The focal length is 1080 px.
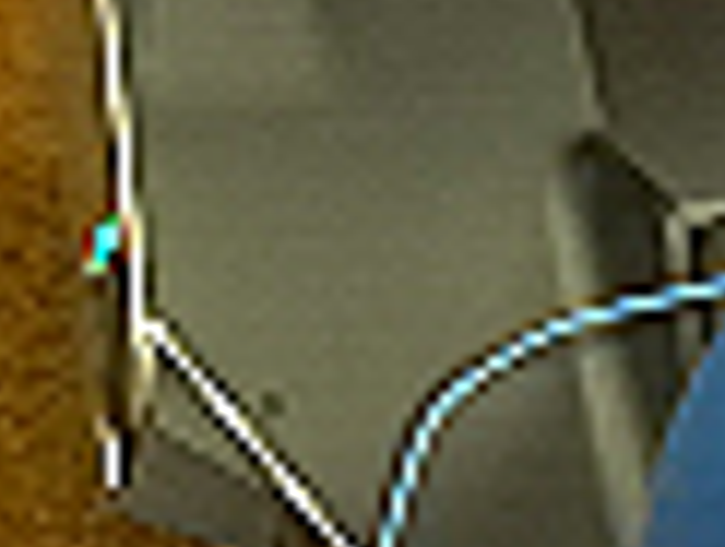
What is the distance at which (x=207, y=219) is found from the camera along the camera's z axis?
451mm

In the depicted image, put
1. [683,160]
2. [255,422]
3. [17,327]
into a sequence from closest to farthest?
1. [255,422]
2. [683,160]
3. [17,327]

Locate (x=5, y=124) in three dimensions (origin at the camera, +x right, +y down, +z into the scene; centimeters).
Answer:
(-23.8, -10.1, 74.4)

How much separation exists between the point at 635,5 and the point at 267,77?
207 mm

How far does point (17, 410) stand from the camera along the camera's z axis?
2.428ft

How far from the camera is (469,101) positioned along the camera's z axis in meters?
0.482

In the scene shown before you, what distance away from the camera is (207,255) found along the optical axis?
448 millimetres

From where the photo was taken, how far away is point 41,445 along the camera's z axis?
29.21 inches

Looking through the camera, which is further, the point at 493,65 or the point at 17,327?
the point at 17,327

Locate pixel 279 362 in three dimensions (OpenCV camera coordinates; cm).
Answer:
(-3.3, 3.5, 44.2)

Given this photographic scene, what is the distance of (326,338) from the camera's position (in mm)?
448

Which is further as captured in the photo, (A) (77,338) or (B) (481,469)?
(A) (77,338)

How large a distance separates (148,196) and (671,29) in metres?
0.284

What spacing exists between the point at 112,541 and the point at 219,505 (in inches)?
12.93

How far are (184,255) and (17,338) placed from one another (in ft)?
1.101

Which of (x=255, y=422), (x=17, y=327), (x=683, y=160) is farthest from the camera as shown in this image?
(x=17, y=327)

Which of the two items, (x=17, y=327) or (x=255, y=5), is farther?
(x=17, y=327)

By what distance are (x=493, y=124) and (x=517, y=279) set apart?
0.236ft

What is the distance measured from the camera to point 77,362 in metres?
0.744

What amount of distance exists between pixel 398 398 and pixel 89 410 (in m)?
0.352

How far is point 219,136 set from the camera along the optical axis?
1.512ft

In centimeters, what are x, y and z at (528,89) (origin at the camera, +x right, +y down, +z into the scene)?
(7.7, -8.5, 48.7)

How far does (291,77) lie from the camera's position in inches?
18.62
